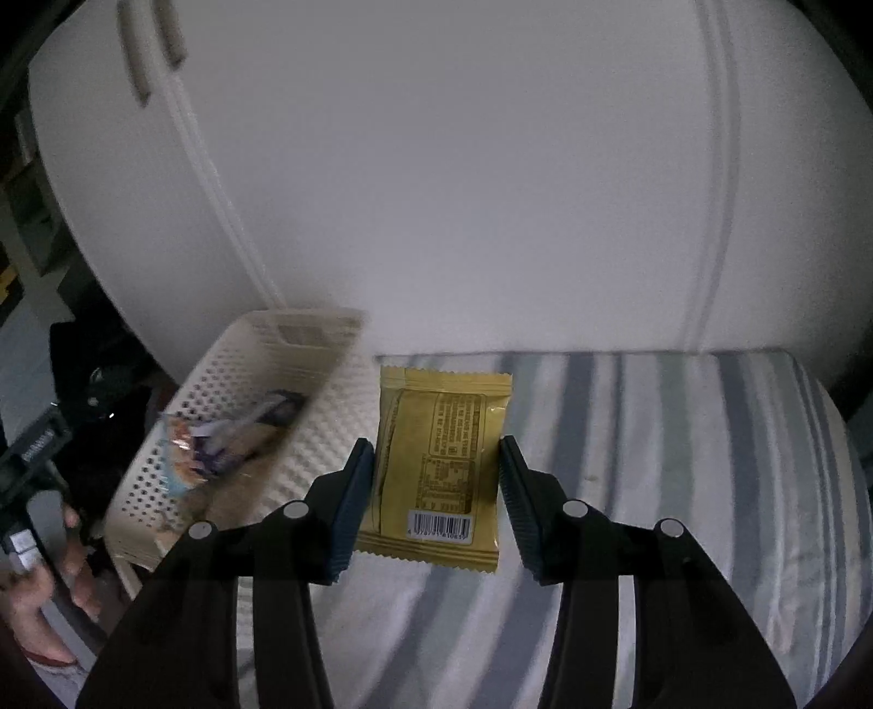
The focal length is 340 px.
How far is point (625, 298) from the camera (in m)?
0.252
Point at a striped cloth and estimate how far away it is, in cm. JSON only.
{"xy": [682, 463], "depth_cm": 20.0}
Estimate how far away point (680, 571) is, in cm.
4.6
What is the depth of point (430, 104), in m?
0.173
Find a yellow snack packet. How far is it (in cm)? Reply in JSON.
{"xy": [442, 463], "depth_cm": 10.1}
